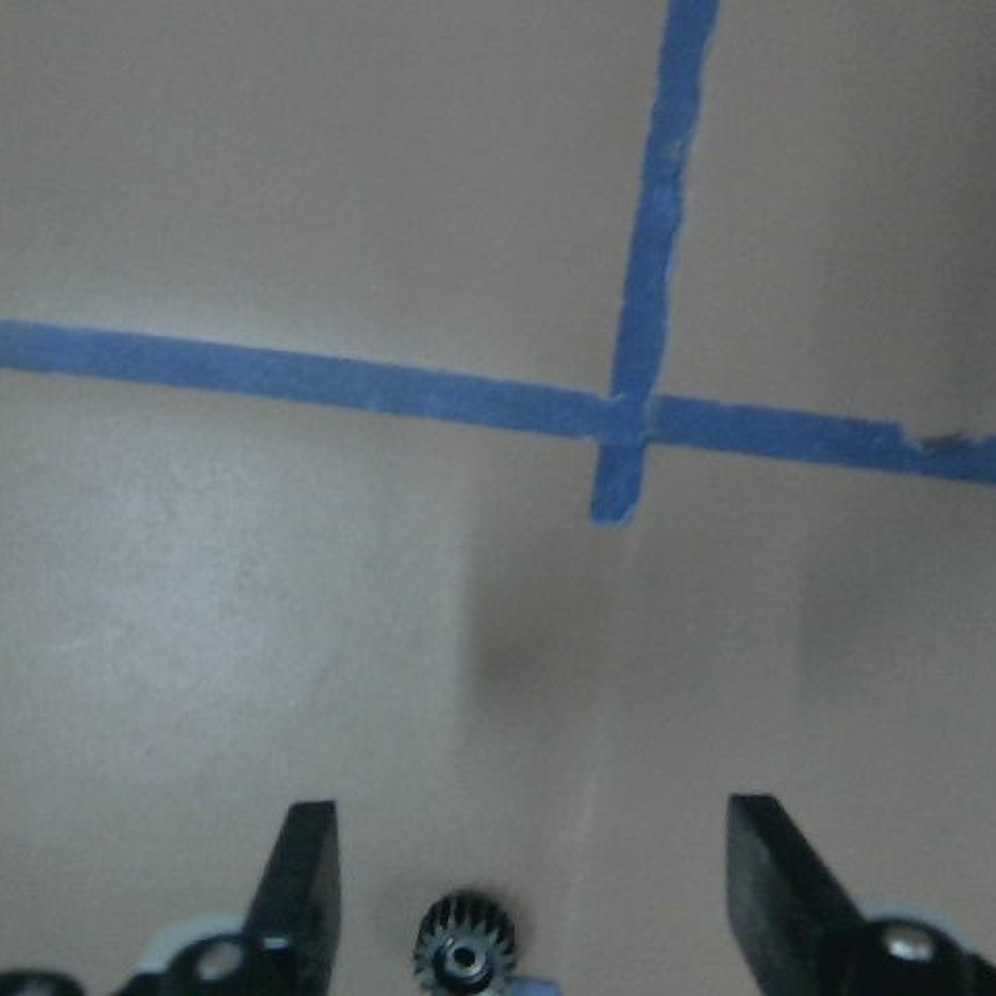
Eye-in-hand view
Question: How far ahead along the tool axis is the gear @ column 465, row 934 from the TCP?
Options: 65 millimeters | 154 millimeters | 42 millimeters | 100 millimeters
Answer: 42 millimeters

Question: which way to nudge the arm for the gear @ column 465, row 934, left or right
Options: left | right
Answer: left

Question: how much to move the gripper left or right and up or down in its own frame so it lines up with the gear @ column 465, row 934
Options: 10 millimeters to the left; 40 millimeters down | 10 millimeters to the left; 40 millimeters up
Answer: 10 millimeters to the left; 40 millimeters down

